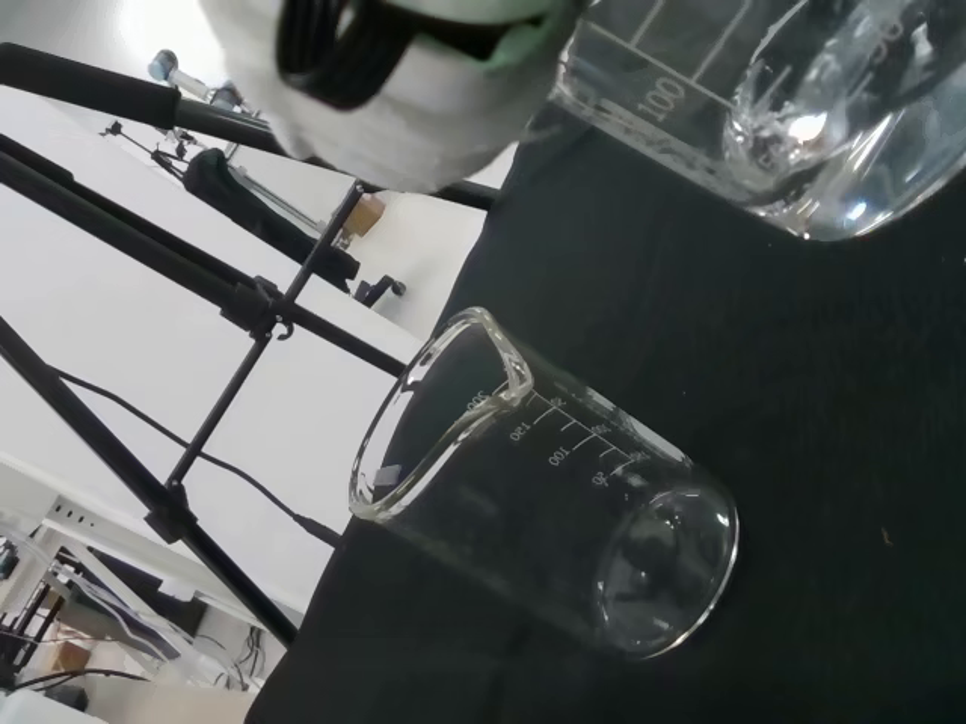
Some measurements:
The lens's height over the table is 17.3 centimetres.
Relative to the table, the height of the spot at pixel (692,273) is 0.0 centimetres.
